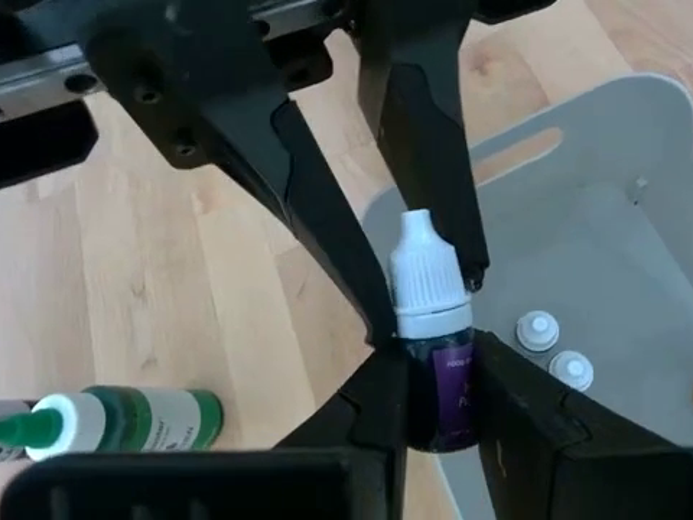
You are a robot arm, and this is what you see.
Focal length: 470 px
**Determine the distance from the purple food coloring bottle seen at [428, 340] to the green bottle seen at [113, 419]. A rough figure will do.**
170 millimeters

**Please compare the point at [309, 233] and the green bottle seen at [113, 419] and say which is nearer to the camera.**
The point at [309, 233]

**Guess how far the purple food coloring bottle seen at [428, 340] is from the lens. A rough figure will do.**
91 millimeters

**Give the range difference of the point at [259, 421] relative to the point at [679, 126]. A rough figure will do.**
99 millimeters

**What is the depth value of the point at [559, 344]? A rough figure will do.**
219 millimeters

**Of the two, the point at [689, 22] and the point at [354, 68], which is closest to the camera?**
The point at [689, 22]

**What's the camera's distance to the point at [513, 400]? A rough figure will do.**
71 millimeters

